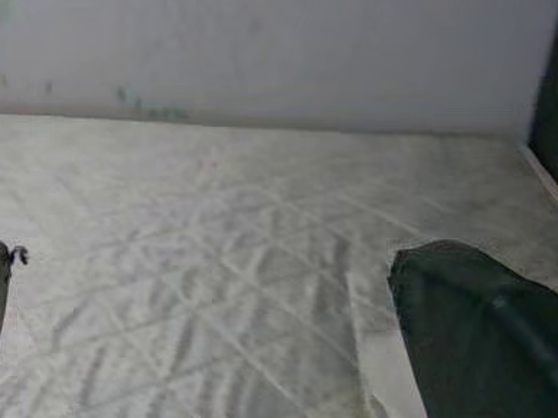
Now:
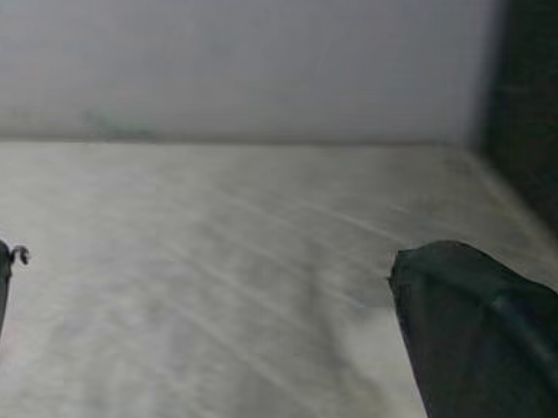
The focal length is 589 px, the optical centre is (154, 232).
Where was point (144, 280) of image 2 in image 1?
[156, 270]
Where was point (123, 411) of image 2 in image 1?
[115, 412]
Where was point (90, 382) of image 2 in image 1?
[85, 378]
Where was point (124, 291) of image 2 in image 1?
[134, 282]
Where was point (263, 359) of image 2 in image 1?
[271, 365]
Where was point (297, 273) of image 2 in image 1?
[320, 272]
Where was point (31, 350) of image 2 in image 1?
[29, 339]
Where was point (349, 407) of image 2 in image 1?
out of view
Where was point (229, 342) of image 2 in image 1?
[237, 343]
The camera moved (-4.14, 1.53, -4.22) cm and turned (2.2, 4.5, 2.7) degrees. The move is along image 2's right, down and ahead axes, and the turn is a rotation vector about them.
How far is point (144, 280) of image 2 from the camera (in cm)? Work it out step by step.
Match in image 1: (156, 270)
Lens distortion: small
Corrected for the turn = (156, 270) rotated by (-2.2, -4.5, -2.7) degrees = (112, 294)
Parallax in x = 112 - 144 = -32 px
Pixels from centre = 112 - 154 = -42 px
Depth = (focal length * move right - pixels from centre * move ahead) / parallax = (589 * (-4.14) - (-42) * (-4.22)) / (-32) = (-2438.46 - 177.24) / (-32) = -2615.7 / (-32) = 81.7 cm
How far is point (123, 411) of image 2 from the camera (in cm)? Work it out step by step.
Match in image 1: (115, 412)
Lens distortion: small
Corrected for the turn = (115, 412) rotated by (-2.2, -4.5, -2.7) degrees = (77, 441)
Parallax in x = 77 - 123 = -46 px
Pixels from centre = 77 - 154 = -77 px
Depth = (focal length * move right - pixels from centre * move ahead) / parallax = (589 * (-4.14) - (-77) * (-4.22)) / (-46) = (-2438.46 - 324.94) / (-46) = -2763.4 / (-46) = 60.1 cm
